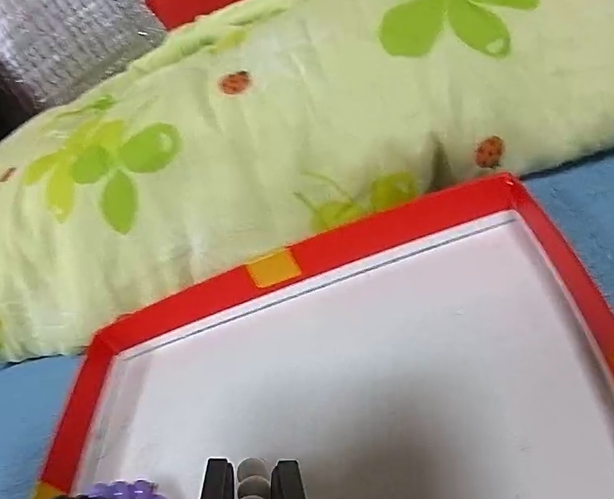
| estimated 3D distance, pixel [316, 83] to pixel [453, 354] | 156mm |
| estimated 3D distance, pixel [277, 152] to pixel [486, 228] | 118mm |
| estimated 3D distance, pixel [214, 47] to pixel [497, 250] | 238mm |
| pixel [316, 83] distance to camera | 258mm |
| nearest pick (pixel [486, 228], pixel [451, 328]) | pixel [451, 328] |
